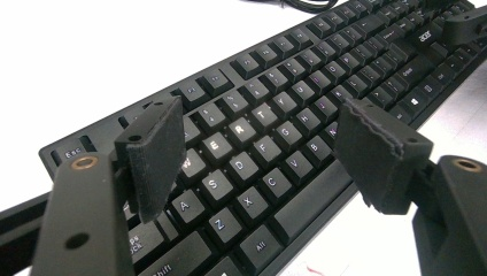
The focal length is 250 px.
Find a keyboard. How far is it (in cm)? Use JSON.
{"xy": [264, 186], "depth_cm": 14.2}
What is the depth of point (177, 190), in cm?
13.4
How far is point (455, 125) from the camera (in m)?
0.21
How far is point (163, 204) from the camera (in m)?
0.09
